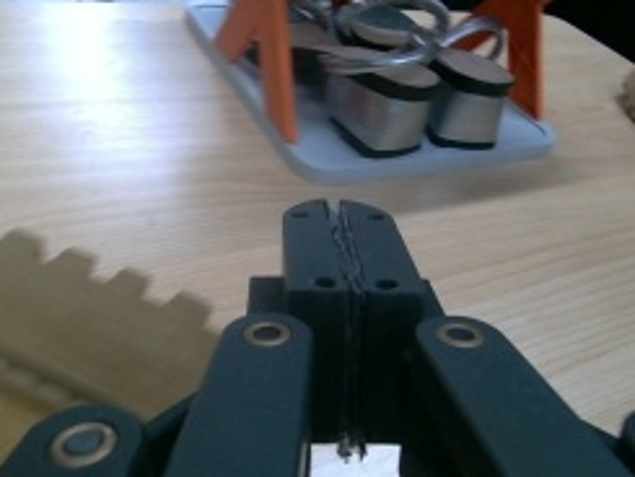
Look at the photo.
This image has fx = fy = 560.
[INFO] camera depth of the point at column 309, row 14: 0.50 m
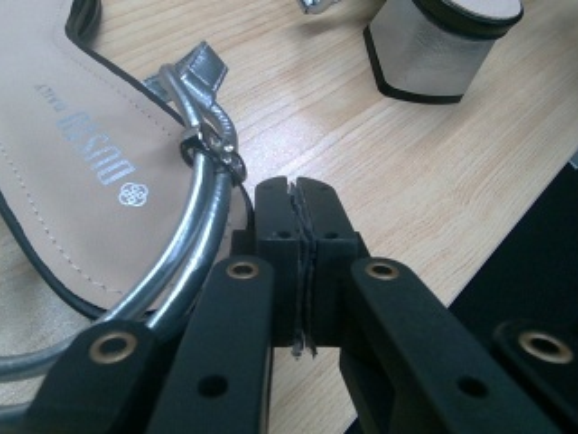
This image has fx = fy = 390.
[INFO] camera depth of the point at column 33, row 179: 0.10 m
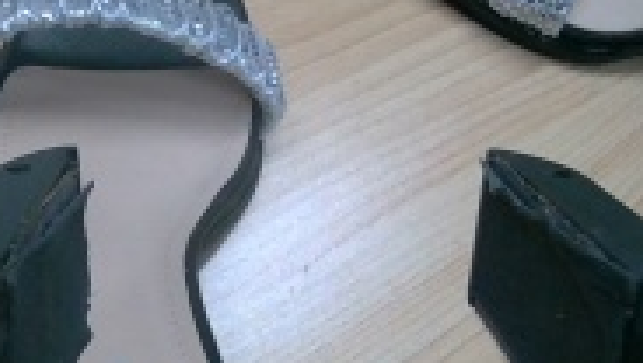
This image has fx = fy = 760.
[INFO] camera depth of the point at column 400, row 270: 0.24 m
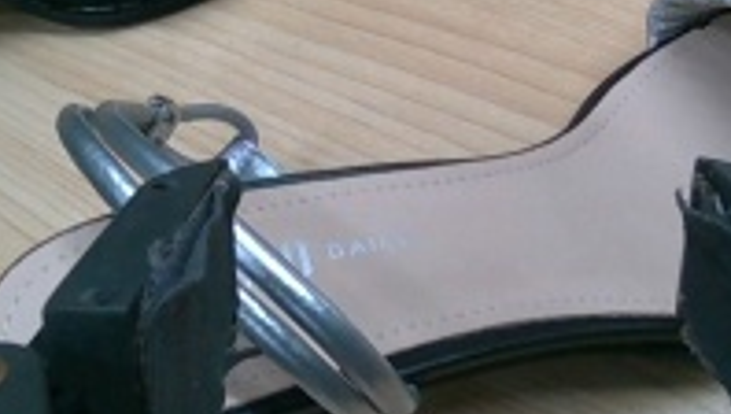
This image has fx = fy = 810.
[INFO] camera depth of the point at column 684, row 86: 0.20 m
